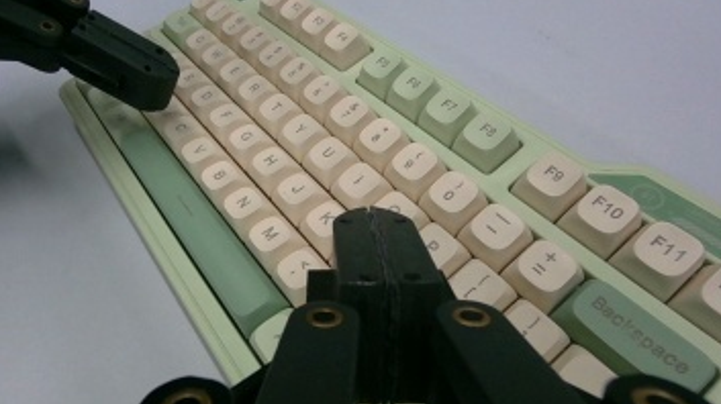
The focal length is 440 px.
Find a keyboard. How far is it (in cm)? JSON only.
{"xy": [313, 127], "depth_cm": 18.6}
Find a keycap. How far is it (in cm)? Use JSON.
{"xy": [628, 337], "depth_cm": 11.8}
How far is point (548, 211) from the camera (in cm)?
14.8
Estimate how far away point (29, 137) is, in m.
0.257
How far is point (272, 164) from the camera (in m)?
0.181
